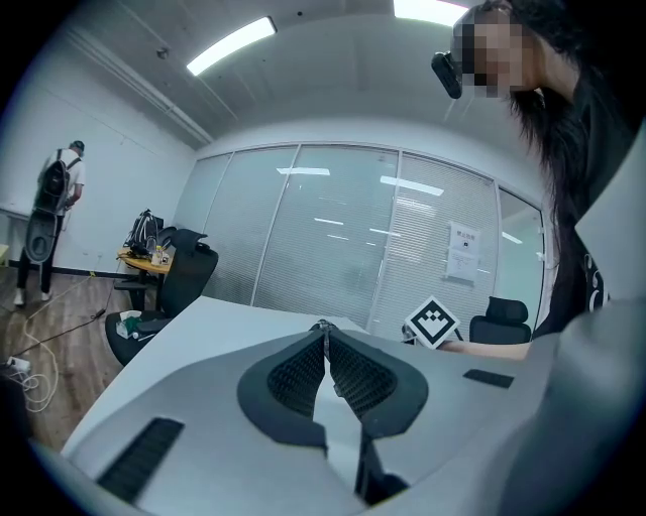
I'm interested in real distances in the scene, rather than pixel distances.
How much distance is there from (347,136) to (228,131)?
207.0 cm

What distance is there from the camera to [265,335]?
1.879 ft

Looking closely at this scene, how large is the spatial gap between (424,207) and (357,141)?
0.938 m

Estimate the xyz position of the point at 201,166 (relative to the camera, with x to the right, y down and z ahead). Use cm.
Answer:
(-203.1, -151.4, 190.7)

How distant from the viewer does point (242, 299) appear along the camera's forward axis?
1405mm

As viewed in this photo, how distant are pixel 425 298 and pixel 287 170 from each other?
1.788 meters

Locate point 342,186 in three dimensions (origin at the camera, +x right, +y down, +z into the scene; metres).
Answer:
(0.175, -0.651, 1.323)

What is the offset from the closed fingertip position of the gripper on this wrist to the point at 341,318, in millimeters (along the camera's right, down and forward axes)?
(122, 390, 939)

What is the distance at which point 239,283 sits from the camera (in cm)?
143.5

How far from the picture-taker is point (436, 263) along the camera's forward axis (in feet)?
3.510

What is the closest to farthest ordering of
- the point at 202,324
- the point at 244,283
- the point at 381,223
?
the point at 202,324 < the point at 381,223 < the point at 244,283

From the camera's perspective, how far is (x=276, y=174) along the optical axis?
4.943ft

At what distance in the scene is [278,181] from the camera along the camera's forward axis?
4.879 feet

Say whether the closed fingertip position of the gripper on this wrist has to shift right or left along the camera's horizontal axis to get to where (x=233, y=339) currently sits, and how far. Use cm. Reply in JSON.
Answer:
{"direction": "left", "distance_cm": 33.4}

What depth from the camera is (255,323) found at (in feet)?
2.124

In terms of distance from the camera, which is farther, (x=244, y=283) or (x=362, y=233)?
(x=244, y=283)

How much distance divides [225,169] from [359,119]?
1843 mm

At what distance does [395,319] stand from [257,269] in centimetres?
129.6

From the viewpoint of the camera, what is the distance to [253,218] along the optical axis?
58.82 inches

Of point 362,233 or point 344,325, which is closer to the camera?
point 344,325

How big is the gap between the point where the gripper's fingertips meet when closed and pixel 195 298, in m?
1.000

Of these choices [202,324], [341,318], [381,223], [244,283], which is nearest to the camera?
[202,324]

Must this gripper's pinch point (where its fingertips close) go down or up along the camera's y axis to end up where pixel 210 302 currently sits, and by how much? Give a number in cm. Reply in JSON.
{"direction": "down", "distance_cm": 18.6}

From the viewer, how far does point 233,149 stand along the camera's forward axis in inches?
68.09

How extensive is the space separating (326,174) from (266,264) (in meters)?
1.039

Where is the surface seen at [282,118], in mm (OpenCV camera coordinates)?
(-570, -1917, 1623)

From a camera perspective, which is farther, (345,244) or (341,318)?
(345,244)
